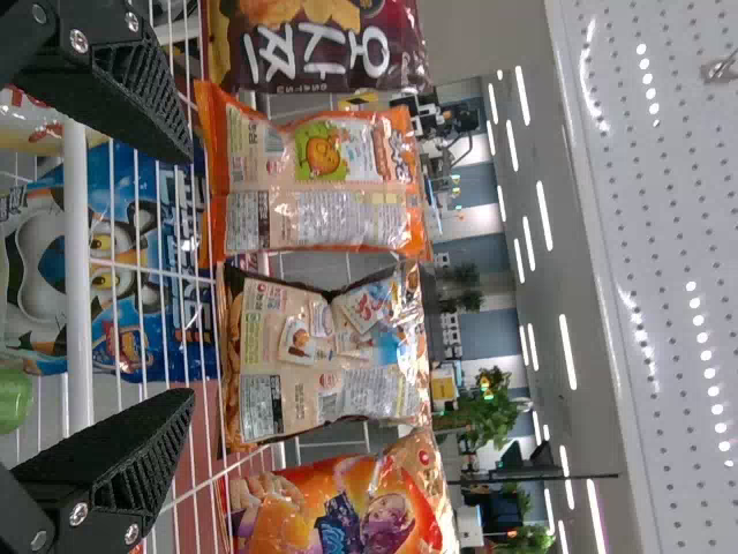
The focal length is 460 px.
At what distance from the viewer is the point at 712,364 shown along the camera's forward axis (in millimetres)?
397

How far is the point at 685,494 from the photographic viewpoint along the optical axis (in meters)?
0.390

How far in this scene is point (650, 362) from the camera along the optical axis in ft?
1.332

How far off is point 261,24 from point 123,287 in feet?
0.951

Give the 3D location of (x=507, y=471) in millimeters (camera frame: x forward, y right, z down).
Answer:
(4981, 1475, 2177)

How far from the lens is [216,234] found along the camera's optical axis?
41.6cm

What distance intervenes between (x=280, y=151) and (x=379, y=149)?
4.19 inches

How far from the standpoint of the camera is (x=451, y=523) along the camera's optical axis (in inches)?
17.68

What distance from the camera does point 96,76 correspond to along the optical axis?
0.355ft

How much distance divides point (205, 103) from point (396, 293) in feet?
0.812

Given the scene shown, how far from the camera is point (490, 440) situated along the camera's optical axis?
708.0 centimetres

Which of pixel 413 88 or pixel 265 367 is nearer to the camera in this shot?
pixel 265 367

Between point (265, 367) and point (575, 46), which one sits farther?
point (575, 46)

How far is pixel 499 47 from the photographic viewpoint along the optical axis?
2.212 m

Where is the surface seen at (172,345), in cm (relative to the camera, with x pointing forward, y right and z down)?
(44.5, -19.8, 7.0)

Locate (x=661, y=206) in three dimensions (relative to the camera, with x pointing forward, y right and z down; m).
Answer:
(0.422, 0.269, -0.064)

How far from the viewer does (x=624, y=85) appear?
0.442 meters

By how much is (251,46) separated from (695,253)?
0.458 metres

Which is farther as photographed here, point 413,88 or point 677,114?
point 413,88

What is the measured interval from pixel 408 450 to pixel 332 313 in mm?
155

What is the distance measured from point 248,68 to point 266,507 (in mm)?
404
